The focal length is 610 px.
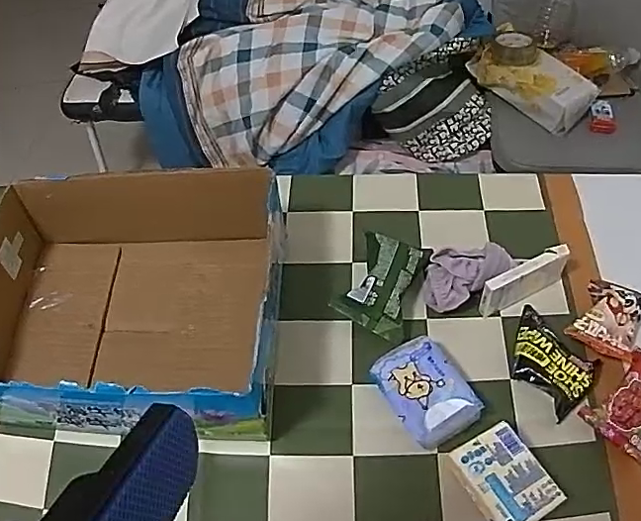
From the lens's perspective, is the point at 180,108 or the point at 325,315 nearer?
the point at 325,315

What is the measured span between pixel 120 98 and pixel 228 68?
1.061ft

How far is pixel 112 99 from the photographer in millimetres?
1373

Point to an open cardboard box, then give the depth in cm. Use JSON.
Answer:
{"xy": [120, 303], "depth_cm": 66.8}

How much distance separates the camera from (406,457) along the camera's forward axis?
549 mm

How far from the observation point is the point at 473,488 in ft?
1.58

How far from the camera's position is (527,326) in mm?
589

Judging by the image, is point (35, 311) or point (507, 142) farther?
point (507, 142)

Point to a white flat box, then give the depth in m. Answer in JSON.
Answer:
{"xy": [525, 280], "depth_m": 0.611}

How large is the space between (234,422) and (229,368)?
92mm

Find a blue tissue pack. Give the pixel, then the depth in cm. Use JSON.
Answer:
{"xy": [426, 392], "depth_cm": 55.4}

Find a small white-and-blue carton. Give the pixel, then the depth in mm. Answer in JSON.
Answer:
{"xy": [510, 481], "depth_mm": 479}

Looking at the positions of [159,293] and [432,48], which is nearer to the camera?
[159,293]

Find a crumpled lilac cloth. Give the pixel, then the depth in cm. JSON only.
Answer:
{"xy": [461, 278], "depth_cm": 61.7}

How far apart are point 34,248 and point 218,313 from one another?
26.5 cm

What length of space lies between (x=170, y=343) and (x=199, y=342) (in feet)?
0.11

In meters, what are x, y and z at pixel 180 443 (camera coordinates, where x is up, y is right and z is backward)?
(-0.034, -0.027, -0.111)

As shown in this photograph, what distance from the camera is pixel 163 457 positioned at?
0.10 m

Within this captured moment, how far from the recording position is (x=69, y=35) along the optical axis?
238.6cm

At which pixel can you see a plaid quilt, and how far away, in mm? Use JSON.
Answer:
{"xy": [308, 60], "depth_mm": 1186}

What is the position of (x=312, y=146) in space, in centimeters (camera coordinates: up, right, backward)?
(23.2, -2.0, -124.2)

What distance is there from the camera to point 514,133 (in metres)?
1.20

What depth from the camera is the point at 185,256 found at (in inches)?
27.47
